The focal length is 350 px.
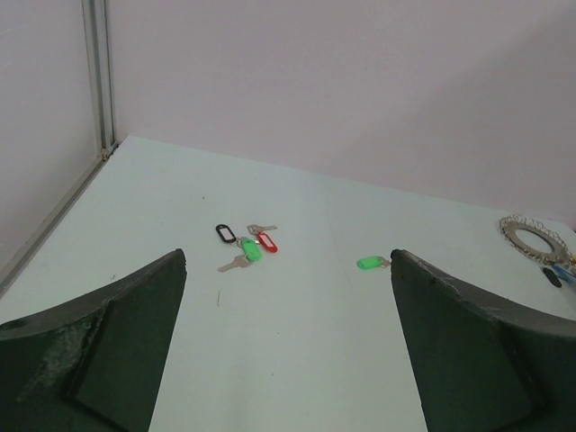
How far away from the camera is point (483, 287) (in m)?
0.624

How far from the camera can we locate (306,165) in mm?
785

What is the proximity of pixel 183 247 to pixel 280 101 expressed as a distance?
0.348 m

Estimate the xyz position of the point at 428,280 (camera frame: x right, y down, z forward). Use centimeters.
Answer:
(4.4, 2.0, 11.2)

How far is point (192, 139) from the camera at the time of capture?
739mm

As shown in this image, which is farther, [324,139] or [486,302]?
[324,139]

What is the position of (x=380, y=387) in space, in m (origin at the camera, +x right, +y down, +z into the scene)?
(0.109, 0.207, 0.427)

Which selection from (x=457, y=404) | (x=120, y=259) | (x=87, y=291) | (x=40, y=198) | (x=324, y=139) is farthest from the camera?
(x=324, y=139)

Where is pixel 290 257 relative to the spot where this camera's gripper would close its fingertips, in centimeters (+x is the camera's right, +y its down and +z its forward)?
(0.0, 4.5, 41.7)

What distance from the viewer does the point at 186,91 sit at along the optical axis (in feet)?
2.215

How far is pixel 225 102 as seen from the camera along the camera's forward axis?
690 millimetres

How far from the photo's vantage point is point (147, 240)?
52.0cm

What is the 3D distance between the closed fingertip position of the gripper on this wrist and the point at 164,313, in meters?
0.052

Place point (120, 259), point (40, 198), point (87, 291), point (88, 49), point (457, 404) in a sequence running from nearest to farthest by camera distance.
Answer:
point (457, 404)
point (87, 291)
point (120, 259)
point (40, 198)
point (88, 49)

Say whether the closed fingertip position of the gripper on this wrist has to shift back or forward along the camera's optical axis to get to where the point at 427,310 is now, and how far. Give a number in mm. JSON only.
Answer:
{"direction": "back", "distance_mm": 38}

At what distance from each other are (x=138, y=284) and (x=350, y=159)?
2.331ft

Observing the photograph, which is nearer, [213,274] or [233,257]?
[213,274]

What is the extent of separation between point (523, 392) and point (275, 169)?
2.358 ft

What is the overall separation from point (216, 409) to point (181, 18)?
60.0cm

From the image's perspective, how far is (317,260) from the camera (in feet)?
1.894

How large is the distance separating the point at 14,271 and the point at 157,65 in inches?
16.32

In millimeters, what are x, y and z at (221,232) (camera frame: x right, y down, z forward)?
(-112, 22, 568)

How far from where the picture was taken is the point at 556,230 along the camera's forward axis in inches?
33.94

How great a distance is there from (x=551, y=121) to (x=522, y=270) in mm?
317

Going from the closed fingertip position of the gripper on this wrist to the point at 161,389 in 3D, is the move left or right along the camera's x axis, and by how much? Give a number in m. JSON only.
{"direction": "left", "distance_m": 0.134}

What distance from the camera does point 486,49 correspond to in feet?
2.081

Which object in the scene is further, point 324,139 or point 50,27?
point 324,139
